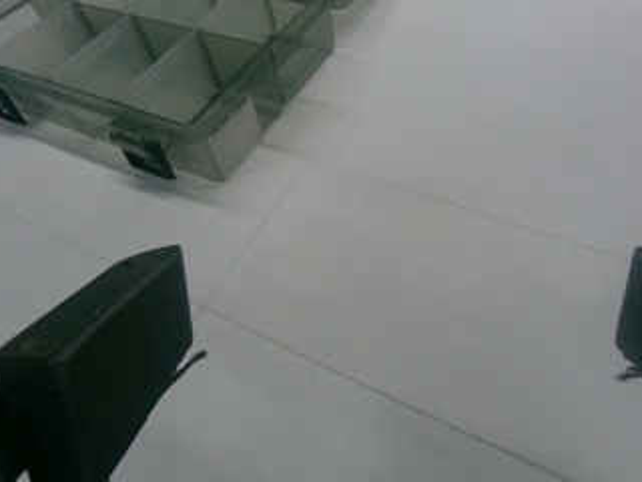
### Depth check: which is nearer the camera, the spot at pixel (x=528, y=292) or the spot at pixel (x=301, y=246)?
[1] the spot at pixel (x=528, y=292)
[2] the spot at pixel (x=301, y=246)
1

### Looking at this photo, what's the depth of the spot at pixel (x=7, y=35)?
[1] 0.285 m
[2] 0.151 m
1

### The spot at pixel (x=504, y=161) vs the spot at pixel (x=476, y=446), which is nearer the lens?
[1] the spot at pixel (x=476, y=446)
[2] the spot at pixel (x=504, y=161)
1

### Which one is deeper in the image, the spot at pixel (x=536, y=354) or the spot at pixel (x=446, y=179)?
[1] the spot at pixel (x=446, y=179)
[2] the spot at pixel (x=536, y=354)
1

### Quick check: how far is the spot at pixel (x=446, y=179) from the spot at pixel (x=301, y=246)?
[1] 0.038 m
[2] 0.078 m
2

